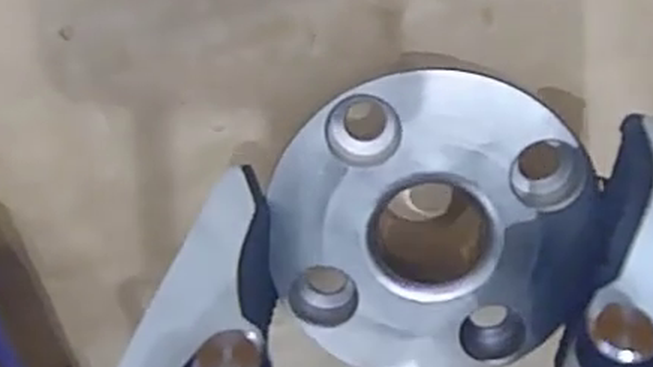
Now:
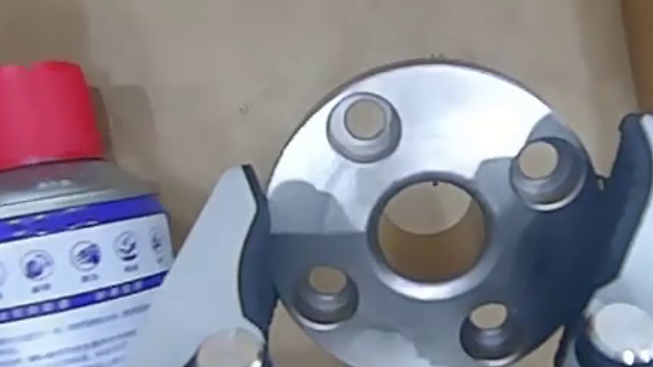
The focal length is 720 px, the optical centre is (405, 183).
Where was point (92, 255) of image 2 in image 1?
out of view
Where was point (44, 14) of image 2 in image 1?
out of view
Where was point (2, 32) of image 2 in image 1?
out of view
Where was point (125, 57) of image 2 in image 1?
out of view
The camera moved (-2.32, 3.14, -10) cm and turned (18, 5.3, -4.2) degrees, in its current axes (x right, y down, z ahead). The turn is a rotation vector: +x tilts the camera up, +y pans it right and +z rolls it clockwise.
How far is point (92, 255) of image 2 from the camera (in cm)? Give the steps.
In image 1: out of view, so can't triangulate
Depth by eye ≈ 17.2 cm
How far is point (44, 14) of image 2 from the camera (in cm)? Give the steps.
In image 1: out of view, so can't triangulate
Depth by eye ≈ 22.5 cm
